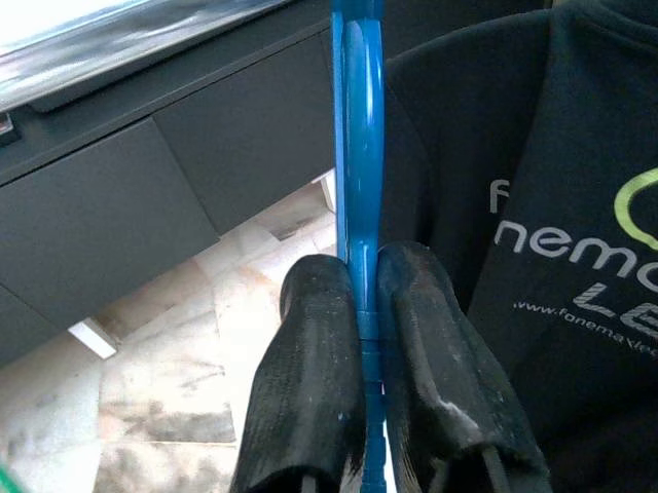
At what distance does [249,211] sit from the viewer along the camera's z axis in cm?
96.0

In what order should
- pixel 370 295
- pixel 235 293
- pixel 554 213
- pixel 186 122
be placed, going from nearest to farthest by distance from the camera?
pixel 370 295 < pixel 554 213 < pixel 186 122 < pixel 235 293

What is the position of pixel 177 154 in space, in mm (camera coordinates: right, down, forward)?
(-301, -177, 795)

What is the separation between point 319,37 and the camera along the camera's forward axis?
32.69 inches

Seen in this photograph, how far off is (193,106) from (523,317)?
0.67m

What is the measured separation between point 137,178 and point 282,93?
329mm

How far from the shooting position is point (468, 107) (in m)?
0.28

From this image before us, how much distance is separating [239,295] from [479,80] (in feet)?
3.12

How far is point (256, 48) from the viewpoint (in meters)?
0.79

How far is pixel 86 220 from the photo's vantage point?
766 millimetres

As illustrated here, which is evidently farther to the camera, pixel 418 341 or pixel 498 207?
pixel 498 207

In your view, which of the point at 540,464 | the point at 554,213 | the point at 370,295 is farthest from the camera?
the point at 554,213

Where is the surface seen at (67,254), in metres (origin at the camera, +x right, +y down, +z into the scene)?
(-0.505, 0.013, 0.782)

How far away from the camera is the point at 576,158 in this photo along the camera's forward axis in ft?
0.88

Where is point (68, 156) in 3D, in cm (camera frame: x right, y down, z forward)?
(-44.7, -15.2, 69.4)

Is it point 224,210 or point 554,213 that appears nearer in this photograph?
point 554,213

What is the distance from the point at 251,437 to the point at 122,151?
0.79m

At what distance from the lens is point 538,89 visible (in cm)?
25.8

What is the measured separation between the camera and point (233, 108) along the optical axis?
0.81m

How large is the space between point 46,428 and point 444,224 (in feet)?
3.57

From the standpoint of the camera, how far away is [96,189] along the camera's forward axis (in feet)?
2.44

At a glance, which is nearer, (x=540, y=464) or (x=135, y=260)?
(x=540, y=464)

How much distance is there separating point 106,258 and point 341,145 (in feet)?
2.83
